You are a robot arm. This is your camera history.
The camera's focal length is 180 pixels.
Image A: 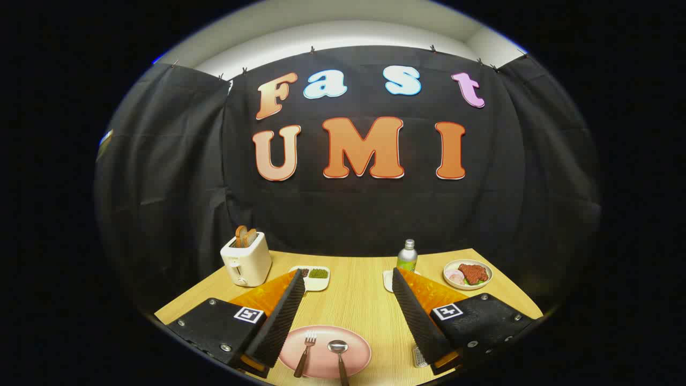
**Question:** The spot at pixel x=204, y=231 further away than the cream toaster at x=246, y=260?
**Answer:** Yep.

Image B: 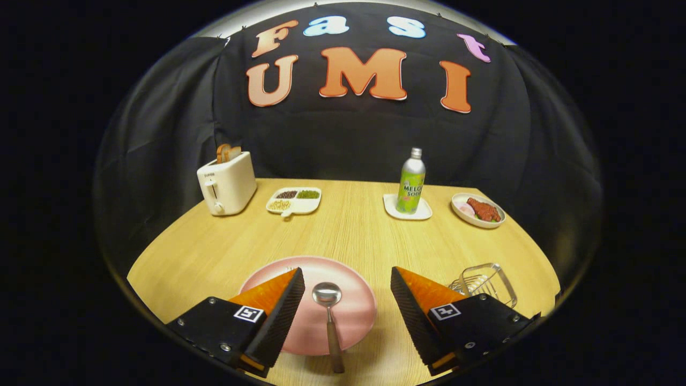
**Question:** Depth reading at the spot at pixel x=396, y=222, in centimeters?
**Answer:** About 43.9 centimeters.

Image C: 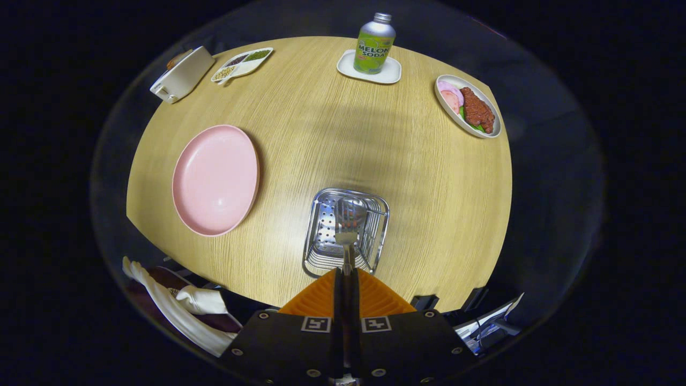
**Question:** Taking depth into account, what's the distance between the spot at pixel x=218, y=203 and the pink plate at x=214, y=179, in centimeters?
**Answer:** About 5.0 centimeters.

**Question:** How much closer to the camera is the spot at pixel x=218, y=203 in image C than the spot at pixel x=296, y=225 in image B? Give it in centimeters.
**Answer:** 17.8 centimeters.

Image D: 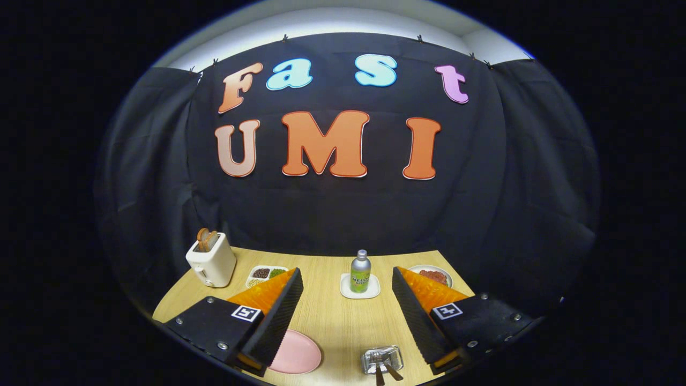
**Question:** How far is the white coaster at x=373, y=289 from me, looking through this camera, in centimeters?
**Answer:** About 53.3 centimeters.

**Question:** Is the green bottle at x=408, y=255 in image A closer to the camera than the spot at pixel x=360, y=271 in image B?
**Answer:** Nope.

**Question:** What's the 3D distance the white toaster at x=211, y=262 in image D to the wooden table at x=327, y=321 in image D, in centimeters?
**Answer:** About 42.1 centimeters.

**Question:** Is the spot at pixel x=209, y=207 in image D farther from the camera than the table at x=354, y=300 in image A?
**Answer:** Yep.

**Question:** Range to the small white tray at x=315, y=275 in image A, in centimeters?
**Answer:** About 57.4 centimeters.

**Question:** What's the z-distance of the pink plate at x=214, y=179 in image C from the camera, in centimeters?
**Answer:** About 24.7 centimeters.

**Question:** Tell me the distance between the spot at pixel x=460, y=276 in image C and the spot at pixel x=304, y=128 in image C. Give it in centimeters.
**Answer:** About 43.3 centimeters.

